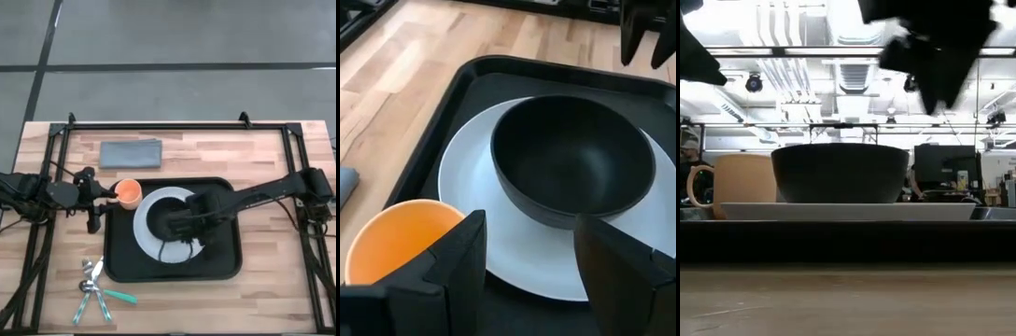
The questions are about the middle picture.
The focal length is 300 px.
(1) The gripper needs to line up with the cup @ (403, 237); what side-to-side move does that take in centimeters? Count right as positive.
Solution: -8.4
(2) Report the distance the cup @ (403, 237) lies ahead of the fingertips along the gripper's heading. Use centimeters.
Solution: 9.5
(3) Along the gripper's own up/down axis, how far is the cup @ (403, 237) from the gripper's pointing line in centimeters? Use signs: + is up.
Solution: -6.7
